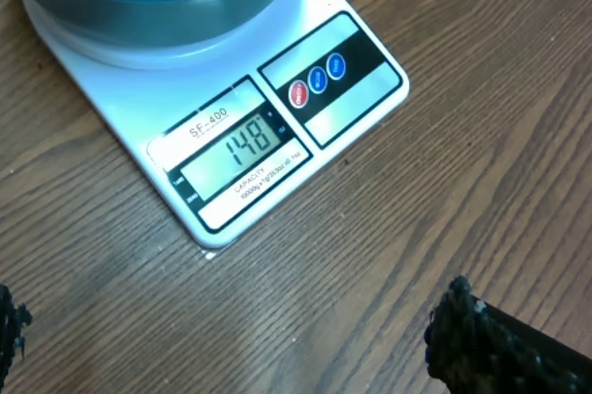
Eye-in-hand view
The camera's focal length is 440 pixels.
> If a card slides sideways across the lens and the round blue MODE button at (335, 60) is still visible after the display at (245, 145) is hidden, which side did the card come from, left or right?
Left.
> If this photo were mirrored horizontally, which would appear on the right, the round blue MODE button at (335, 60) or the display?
The display.
